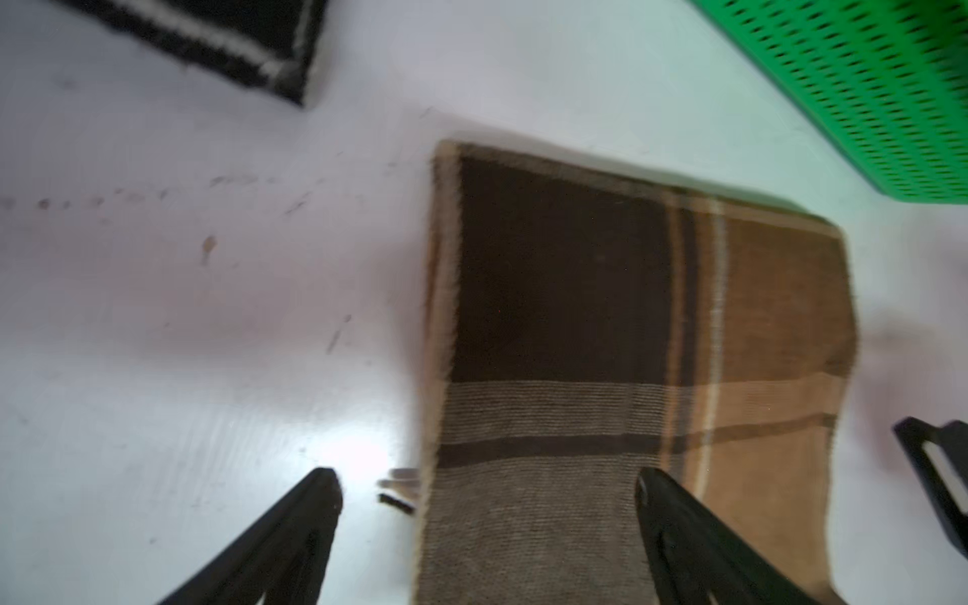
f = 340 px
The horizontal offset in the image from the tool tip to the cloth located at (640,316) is 73 millimeters right.
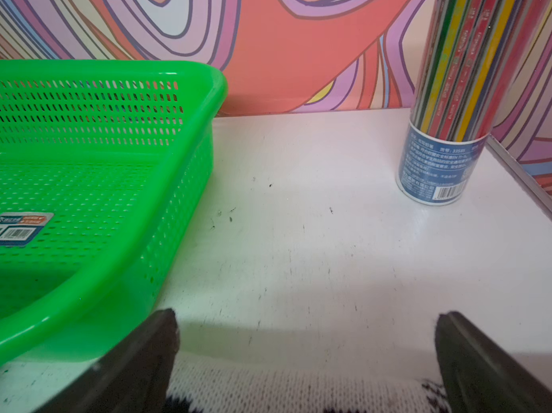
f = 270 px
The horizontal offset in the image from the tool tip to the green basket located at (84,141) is 276 millimeters left.
